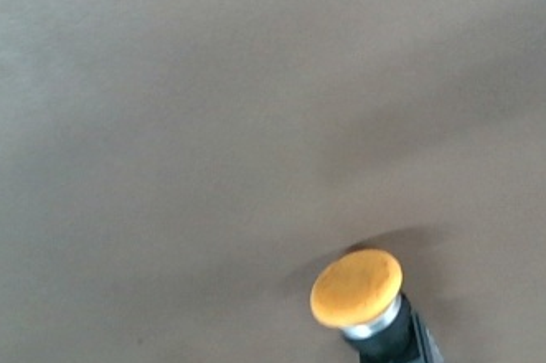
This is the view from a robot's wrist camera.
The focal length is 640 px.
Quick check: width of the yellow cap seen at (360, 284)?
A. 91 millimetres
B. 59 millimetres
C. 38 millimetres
C.
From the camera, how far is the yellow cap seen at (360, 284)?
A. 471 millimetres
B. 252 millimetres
B.
